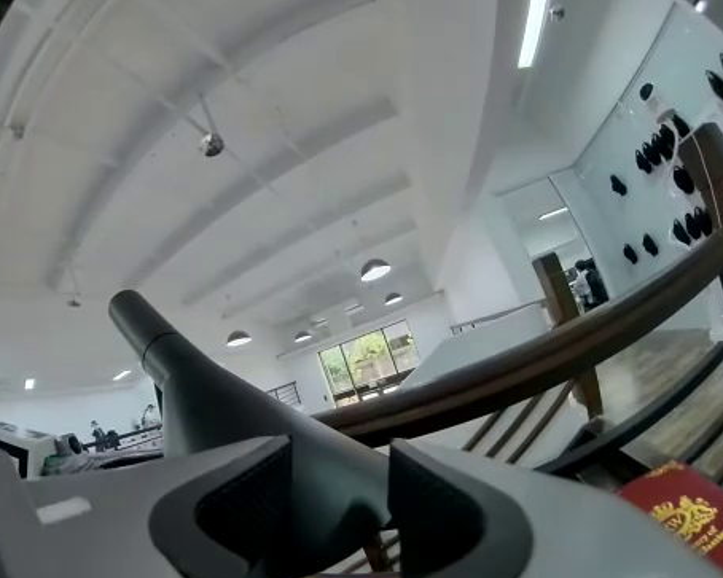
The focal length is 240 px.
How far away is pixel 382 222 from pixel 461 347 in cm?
410.7

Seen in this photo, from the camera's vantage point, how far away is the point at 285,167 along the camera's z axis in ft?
11.205

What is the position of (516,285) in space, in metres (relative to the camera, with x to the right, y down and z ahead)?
(1.909, -0.078, 2.764)

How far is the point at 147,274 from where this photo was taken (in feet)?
12.437

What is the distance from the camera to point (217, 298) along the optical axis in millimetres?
5356

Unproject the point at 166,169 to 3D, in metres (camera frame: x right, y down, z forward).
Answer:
(-2.384, -1.597, 2.375)

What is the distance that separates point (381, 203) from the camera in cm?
476.2

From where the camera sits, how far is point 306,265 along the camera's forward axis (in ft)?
18.789

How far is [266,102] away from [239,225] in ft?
7.192

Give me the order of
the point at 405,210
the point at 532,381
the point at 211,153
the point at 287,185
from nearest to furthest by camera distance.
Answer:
the point at 532,381
the point at 211,153
the point at 287,185
the point at 405,210

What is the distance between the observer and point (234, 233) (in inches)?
159.67

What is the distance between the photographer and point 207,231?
3698 millimetres

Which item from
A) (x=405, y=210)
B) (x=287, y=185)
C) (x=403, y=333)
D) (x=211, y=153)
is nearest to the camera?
(x=211, y=153)

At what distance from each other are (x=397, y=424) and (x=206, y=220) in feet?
14.263

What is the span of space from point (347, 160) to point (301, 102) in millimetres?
1248

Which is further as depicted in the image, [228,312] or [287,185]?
[228,312]

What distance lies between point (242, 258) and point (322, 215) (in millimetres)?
1911

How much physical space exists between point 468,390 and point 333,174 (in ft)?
13.492

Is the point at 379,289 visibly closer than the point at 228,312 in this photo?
No

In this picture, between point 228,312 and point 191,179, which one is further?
point 228,312

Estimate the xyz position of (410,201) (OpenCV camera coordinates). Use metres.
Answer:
(1.031, -1.852, 5.041)

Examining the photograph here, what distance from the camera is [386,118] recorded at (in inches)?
126.14

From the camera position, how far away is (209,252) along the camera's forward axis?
417.3 centimetres
